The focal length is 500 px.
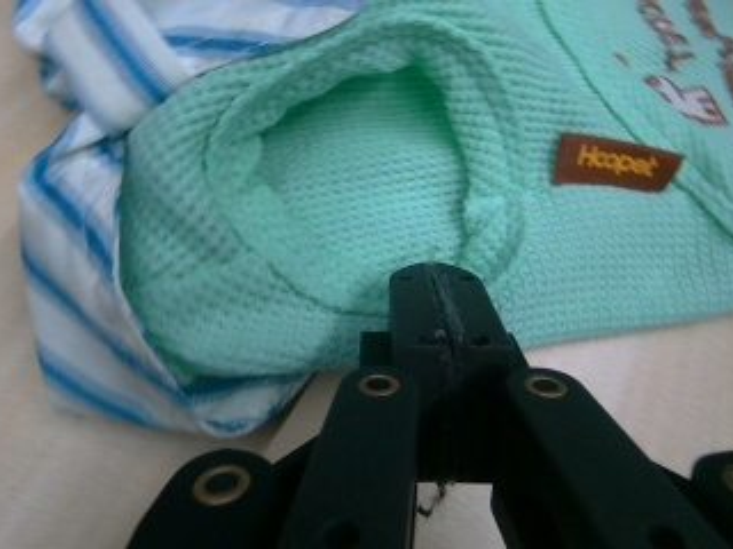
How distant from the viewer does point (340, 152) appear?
0.125m

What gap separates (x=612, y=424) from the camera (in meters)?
0.060

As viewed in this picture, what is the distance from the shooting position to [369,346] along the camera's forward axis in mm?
86

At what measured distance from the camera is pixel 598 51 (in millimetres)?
152

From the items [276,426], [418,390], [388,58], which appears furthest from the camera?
[388,58]

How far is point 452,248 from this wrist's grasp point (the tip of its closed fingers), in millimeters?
15

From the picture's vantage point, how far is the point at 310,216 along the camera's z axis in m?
0.119

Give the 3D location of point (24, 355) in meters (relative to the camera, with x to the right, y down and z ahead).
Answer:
(-0.069, 0.016, 0.102)

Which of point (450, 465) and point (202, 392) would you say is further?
point (202, 392)

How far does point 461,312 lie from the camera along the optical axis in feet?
0.272

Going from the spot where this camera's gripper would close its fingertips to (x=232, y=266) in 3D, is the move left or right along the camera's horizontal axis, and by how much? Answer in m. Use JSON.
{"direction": "left", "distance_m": 0.043}

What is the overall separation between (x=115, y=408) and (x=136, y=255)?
0.031m

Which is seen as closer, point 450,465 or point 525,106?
point 450,465

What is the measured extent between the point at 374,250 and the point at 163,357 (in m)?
0.049

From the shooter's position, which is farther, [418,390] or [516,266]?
[516,266]

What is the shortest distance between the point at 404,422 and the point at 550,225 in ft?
0.281

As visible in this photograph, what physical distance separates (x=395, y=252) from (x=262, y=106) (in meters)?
0.044

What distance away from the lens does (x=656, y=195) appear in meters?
0.137

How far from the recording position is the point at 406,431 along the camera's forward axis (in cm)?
6.1

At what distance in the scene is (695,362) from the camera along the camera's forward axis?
12.2cm

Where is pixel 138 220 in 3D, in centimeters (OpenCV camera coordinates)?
(-4.8, -1.1, 10.7)

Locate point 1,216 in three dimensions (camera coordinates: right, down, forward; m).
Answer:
(-0.079, -0.013, 0.110)

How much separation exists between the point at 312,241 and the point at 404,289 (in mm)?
24

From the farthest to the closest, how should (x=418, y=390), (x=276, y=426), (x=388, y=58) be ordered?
(x=388, y=58), (x=276, y=426), (x=418, y=390)

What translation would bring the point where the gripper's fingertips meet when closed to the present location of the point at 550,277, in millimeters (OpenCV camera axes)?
(32, -7, 11)

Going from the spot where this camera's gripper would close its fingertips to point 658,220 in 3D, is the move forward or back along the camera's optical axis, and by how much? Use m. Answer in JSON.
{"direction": "forward", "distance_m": 0.021}

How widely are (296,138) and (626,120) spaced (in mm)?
97
